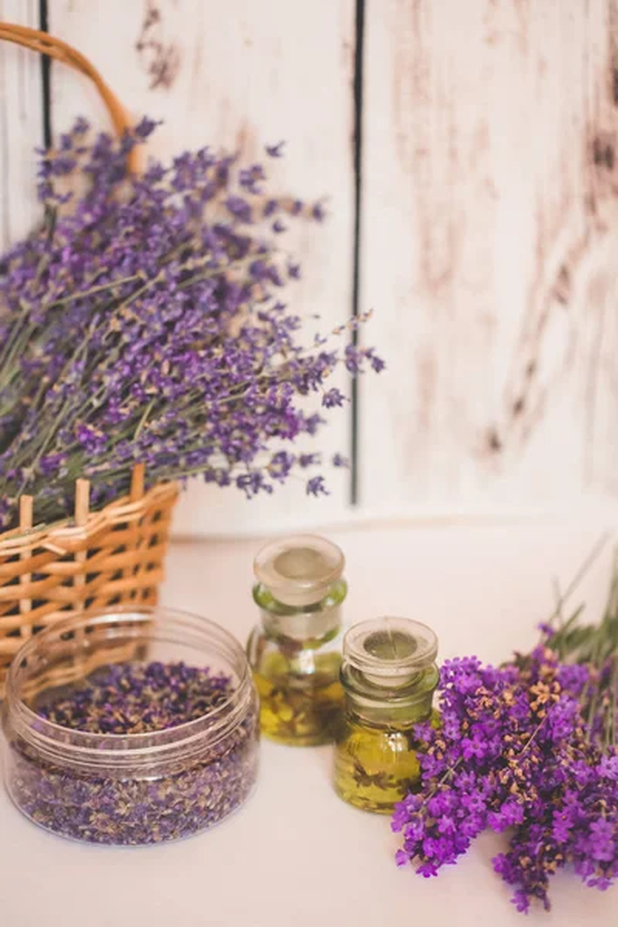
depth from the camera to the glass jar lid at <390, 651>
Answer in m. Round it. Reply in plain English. The z-distance from the camera to the glass jar lid at <390, 651> is 0.55 m.
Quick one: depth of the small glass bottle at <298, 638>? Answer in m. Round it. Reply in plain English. Relative to the camera, the small glass bottle at <298, 638> sits at a depth of 0.59 m.
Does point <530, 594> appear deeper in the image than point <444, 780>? yep
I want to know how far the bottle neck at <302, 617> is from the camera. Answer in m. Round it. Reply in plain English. The range from the camera to the bottle neck at <302, 617> is 0.58 m.
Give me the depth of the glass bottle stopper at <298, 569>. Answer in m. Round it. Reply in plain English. The glass bottle stopper at <298, 569> is at a depth of 0.58 m.
